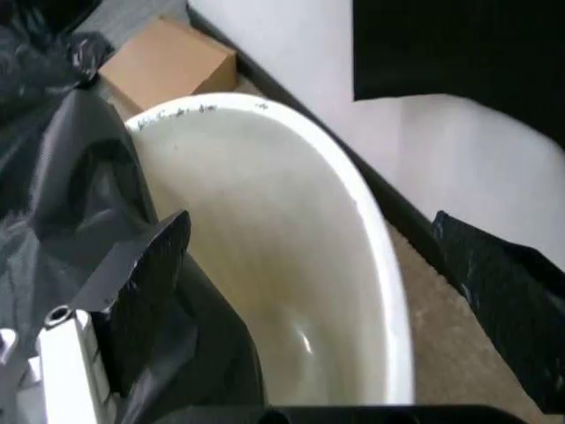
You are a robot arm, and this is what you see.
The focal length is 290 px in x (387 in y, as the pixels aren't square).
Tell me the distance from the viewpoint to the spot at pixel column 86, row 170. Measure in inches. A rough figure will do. ~7 inches
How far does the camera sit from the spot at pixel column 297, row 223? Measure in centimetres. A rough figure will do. ~23 centimetres
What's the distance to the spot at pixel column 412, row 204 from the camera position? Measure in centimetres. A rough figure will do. ~39 centimetres
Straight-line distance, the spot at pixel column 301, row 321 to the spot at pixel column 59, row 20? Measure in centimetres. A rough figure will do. ~110 centimetres
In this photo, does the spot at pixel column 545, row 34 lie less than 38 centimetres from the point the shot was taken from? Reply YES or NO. YES
